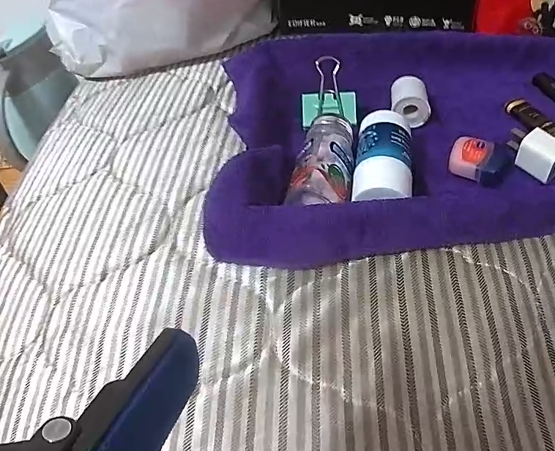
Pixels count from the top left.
[request] Which of these is closer to the viewer: the white charger plug at column 541, row 152 or the green binder clip at column 329, row 102?
a) the white charger plug b) the green binder clip
[reply] a) the white charger plug
[request] Roughly how far is the white-and-blue bottle at column 382, row 159 from the point at column 124, row 415 in the actual scene?
a) 17.1 inches b) 70.3 inches c) 34.7 inches d) 8.5 inches
[reply] d) 8.5 inches
[request] Need to know if the purple towel at column 466, row 224 is further from the camera than the white tape roll at column 414, row 99.
a) No b) Yes
[reply] a) No
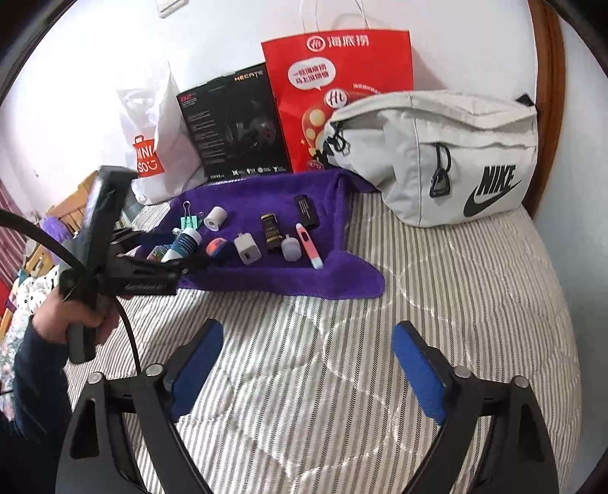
[request] Which of these is closer to the viewer: the striped bed at column 437, row 304 or the point at column 243, row 304?
a) the point at column 243, row 304 b) the striped bed at column 437, row 304
[reply] b) the striped bed at column 437, row 304
[request] Roughly how far is the red bag at column 342, row 95 from the white bag at column 152, row 144 in the actual scene?
a) 15.2 inches b) 7.7 inches
[reply] a) 15.2 inches
[request] Need to know if the grey bag at column 437, row 152 is further from the camera than the white bag at column 152, row 144.
a) No b) Yes
[reply] a) No
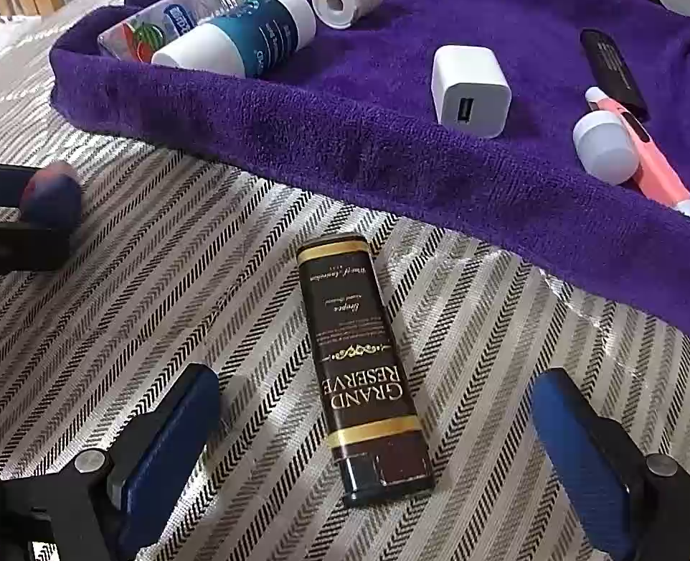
[request] Which of these is closer to the viewer: the point at column 74, row 468 or the dark brown gold-banded tube at column 364, row 374?
a) the dark brown gold-banded tube at column 364, row 374 b) the point at column 74, row 468
[reply] b) the point at column 74, row 468
[request] Roughly how far is the point at column 616, row 296 from the dark brown gold-banded tube at column 364, row 374 in the actual scene?
a) 3.3 inches b) 5.7 inches c) 1.1 inches d) 2.0 inches
[reply] a) 3.3 inches
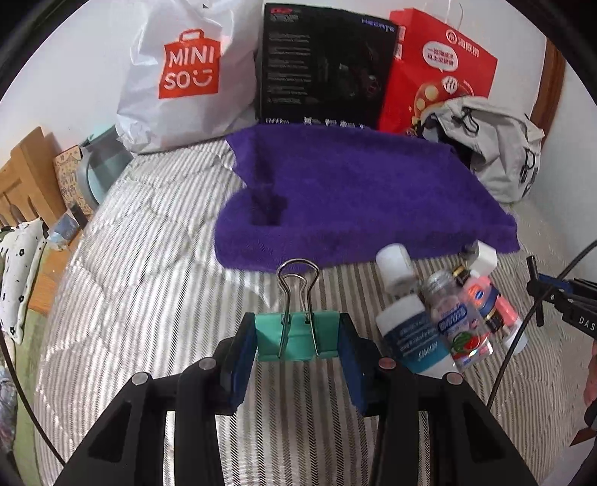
[request] Roughly how far is the white Miniso bag at column 186, row 73 from the teal binder clip at column 296, row 336 in the actual scene?
a) 12.9 inches b) 27.9 inches
[reply] a) 12.9 inches
